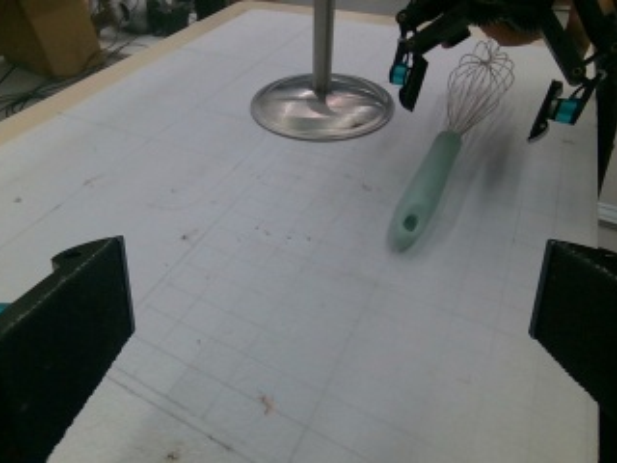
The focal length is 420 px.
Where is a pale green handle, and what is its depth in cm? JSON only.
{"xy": [417, 203], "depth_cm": 28.8}
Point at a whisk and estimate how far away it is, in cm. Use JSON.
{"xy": [481, 80], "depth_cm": 47.7}
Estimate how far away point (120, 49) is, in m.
2.275
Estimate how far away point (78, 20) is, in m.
2.054
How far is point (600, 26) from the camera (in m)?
0.276
